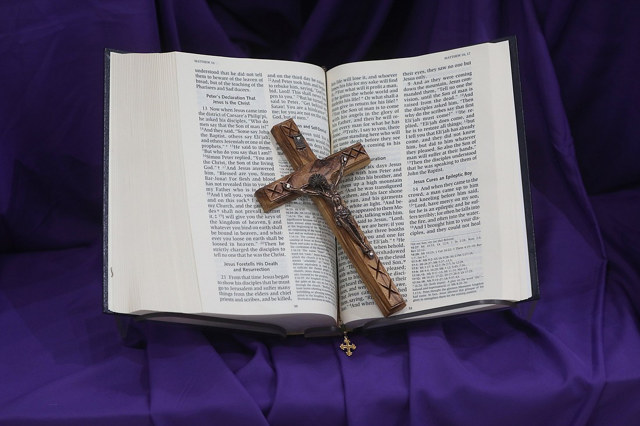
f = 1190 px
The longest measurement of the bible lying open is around 34 centimeters.
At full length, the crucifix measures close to 18 centimeters.
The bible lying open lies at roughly 96 centimeters from the camera.
